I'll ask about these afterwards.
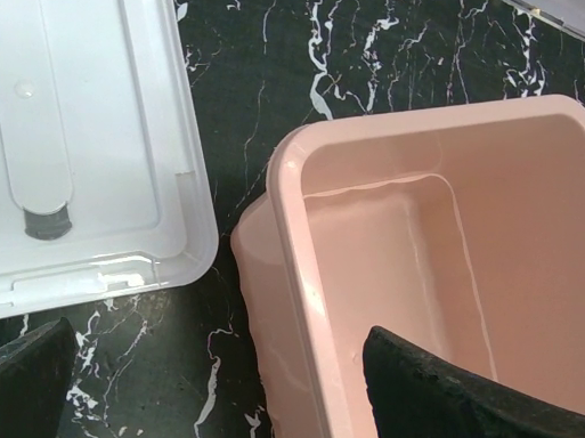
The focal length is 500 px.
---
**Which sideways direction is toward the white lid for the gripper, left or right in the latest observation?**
left

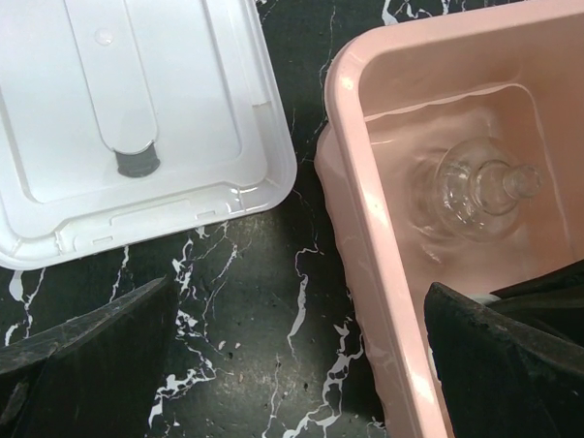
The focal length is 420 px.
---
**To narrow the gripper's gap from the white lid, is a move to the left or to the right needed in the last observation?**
left

